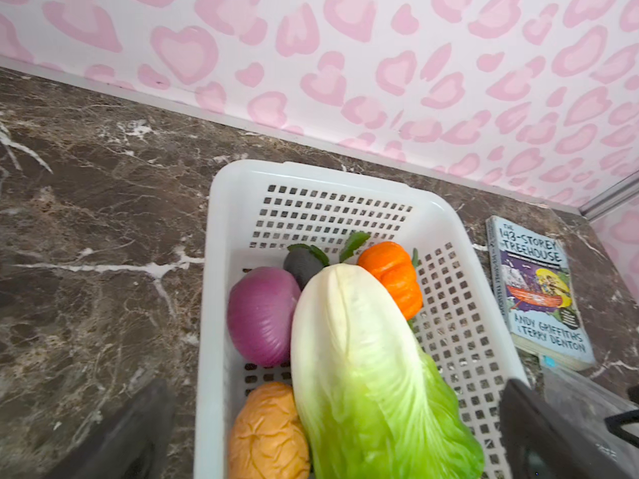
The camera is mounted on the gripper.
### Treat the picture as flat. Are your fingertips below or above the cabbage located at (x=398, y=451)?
above

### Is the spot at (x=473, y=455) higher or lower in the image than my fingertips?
lower

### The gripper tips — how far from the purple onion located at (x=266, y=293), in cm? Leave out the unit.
18.5

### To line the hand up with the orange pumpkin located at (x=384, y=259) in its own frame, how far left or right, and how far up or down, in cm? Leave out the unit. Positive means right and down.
[5.4, 10.9]

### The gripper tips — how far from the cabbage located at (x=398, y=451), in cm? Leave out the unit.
15.3

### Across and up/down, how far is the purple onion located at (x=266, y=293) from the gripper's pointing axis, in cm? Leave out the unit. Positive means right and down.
[-5.0, 9.4]

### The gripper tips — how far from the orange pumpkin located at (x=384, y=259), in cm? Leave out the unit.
24.7

